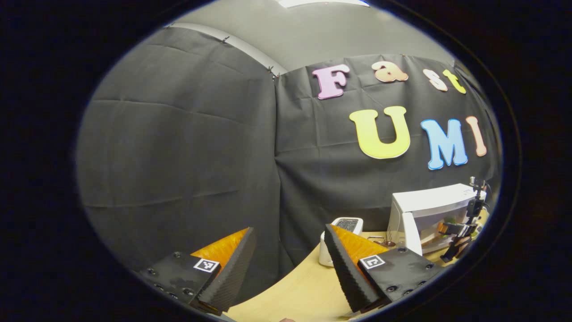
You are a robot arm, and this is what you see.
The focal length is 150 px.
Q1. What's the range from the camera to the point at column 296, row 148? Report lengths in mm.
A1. about 887 mm

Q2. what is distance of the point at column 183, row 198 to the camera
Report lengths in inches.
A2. about 16.9 in

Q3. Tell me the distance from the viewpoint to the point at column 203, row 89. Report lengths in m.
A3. about 0.533 m

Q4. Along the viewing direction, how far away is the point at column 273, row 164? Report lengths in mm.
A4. about 891 mm

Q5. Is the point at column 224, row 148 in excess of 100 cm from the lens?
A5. no

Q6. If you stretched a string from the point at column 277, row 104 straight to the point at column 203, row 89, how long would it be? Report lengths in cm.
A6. about 62.2 cm

